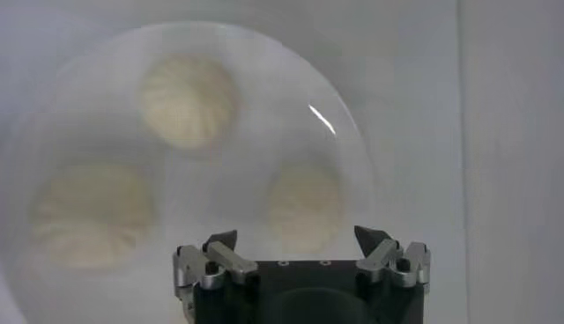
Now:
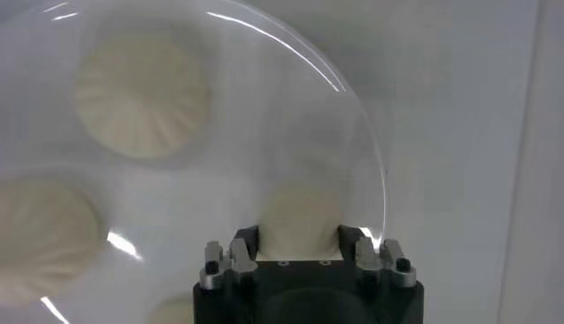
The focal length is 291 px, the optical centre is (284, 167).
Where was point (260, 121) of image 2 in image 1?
[269, 124]
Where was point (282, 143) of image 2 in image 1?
[287, 140]
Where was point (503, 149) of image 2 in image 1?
[450, 142]
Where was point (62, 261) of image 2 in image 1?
[116, 241]
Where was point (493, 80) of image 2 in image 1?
[435, 91]
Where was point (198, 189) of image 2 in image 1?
[223, 180]
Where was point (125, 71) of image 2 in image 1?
[170, 86]
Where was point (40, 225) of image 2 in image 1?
[99, 211]
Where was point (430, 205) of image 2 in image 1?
[402, 187]
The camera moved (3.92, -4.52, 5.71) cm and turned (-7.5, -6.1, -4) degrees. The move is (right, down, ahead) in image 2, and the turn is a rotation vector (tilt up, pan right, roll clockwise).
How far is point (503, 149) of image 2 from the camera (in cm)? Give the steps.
Same point in image 1: (450, 142)
Lens distortion: small
Corrected for the turn = (450, 142) rotated by (7.5, 6.1, 4) degrees = (500, 114)
Shift in y = 114 − 149 = -35 px
Pixels from centre = 114 − 167 = -53 px
Depth = (focal length × move down − pixels from centre × move ahead) / shift = (291 × (-4.52) − (-53) × 5.71) / (-35) = (-1315.32 − (-302.63)) / (-35) = -1012.69 / (-35) = 28.9 cm
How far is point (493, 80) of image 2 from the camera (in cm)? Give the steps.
Same point in image 1: (435, 91)
Lens distortion: small
Corrected for the turn = (435, 91) rotated by (7.5, 6.1, 4) degrees = (492, 55)
Shift in y = 55 − 80 = -25 px
Pixels from centre = 55 − 167 = -112 px
Depth = (focal length × move down − pixels from centre × move ahead) / shift = (291 × (-4.52) − (-112) × 5.71) / (-25) = (-1315.32 − (-639.52)) / (-25) = -675.8 / (-25) = 27.0 cm
